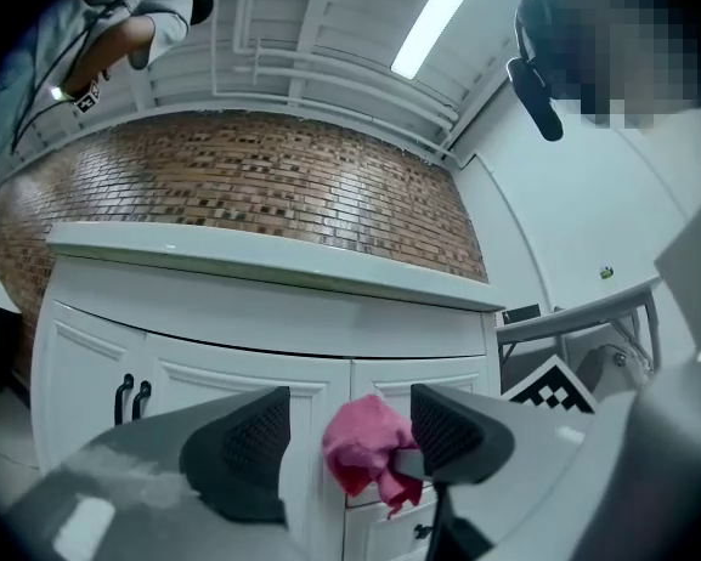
Input: Guess how far the cabinet at pixel (209,341) is from the lens. Roughly is fine. Spell it out.
Output: Seven inches
Input: Guess how far the surface at (233,146) is from the lens. Roughly is fine. Spell it out.
Output: Thirty-eight inches
Input: Guess how far the cloth at pixel (366,446) is from the lens. Roughly is fine. Spell it out.
Output: Five inches
Input: Guess how far the surface at (277,219) is from the lens. Roughly is fine. Spell it out.
Output: Thirty-three inches
Input: Guess how far the surface at (463,275) is from the lens. Roughly is fine. Spell it out.
Output: Forty-three inches
